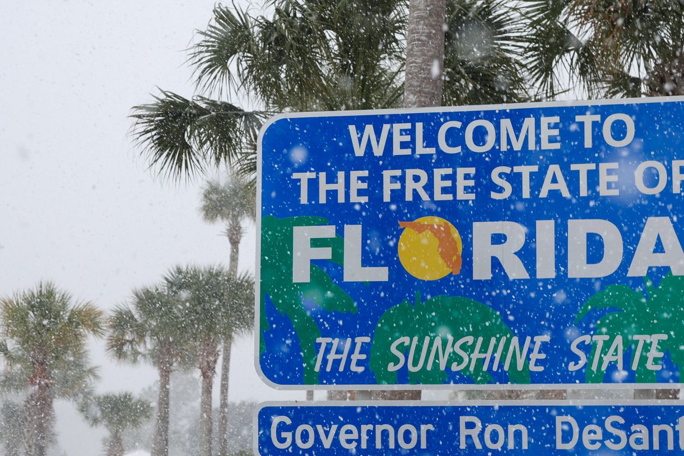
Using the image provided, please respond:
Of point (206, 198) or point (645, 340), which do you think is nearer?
point (645, 340)

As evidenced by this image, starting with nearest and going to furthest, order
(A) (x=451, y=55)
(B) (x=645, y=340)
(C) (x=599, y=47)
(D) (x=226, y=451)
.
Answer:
(B) (x=645, y=340) → (C) (x=599, y=47) → (A) (x=451, y=55) → (D) (x=226, y=451)

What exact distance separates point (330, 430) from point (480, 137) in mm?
1345

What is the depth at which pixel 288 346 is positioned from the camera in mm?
3992

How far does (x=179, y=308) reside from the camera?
2947 cm

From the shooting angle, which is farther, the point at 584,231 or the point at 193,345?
the point at 193,345

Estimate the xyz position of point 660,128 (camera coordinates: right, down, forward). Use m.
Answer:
(1.25, -0.39, 3.75)

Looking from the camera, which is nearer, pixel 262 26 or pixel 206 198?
pixel 262 26

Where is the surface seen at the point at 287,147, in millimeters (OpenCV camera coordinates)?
(-234, -346, 4176)

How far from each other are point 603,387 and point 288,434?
4.15 ft

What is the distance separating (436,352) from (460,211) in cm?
58

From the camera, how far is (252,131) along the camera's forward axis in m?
14.0

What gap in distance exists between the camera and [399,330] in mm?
3908

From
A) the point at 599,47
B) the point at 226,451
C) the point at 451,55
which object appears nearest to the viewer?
the point at 599,47

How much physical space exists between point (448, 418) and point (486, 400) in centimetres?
16

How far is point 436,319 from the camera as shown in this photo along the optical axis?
153 inches

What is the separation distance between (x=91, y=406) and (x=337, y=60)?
2058 inches

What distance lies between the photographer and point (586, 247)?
3.75 m

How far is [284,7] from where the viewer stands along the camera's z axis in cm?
1240

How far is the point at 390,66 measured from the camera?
13360 millimetres

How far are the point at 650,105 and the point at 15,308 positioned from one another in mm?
26245

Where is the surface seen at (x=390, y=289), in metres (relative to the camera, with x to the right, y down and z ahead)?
(0.20, 0.25, 3.94)

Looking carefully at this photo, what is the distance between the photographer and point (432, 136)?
4.03 m
